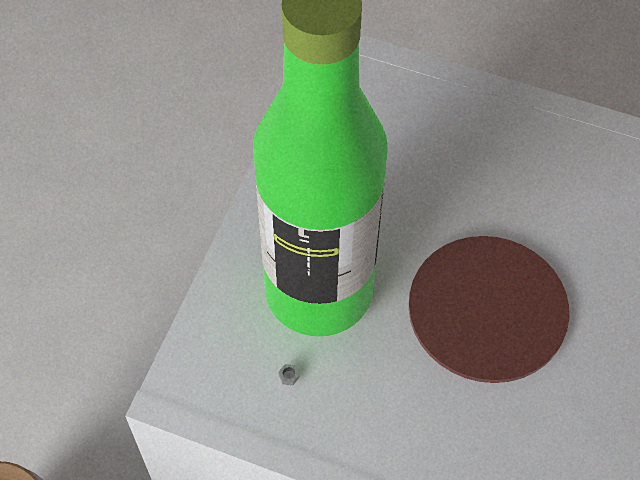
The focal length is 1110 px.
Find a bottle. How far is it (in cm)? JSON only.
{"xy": [320, 174], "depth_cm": 46.8}
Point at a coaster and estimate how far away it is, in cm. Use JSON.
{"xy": [488, 309], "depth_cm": 60.3}
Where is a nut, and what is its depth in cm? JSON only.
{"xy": [286, 369], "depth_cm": 58.6}
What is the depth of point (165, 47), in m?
1.065
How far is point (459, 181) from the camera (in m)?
0.648
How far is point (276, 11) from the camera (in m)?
1.088
